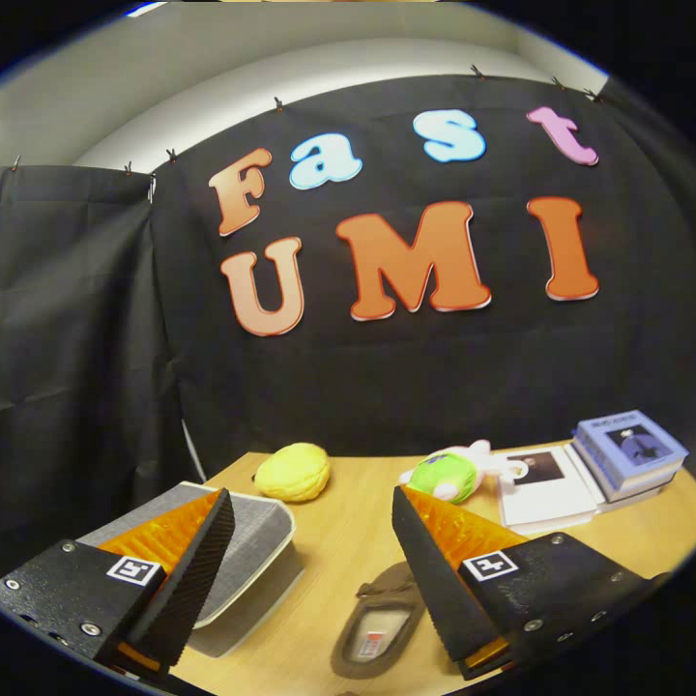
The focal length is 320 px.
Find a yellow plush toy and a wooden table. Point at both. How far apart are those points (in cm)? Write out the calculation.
Yellow plush toy: at (292, 471), depth ≈ 59.4 cm
Wooden table: at (354, 541), depth ≈ 44.8 cm
Offset in the image plane ≈ 14.7 cm
Depth offset = 59.4 − 44.8 = 14.6 cm
Straight-line distance = √(offset in the image plane² + depth offset²) = √(14.7² + 14.6²) = 20.7 cm
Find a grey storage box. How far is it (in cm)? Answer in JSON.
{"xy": [256, 541], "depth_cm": 29.5}
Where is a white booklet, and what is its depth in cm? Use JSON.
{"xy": [546, 486], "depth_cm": 39.7}
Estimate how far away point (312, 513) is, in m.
0.56
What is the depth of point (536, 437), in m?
0.66
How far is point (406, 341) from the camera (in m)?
0.79
